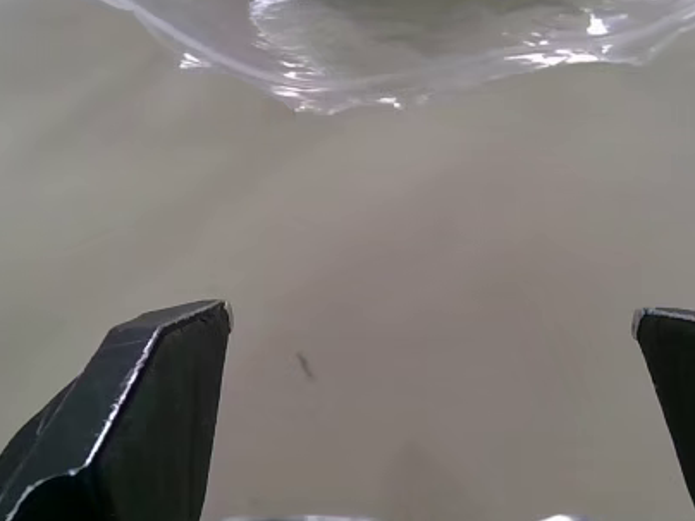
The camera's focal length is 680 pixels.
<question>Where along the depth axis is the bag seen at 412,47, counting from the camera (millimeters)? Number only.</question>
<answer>244</answer>
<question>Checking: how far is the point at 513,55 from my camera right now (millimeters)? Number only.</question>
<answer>230</answer>
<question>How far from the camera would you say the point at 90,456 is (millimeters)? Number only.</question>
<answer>59</answer>
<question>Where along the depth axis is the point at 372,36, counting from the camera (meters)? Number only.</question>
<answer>0.252</answer>
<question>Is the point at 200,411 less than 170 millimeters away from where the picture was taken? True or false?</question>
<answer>true</answer>
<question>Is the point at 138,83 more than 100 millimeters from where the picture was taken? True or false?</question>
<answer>true</answer>
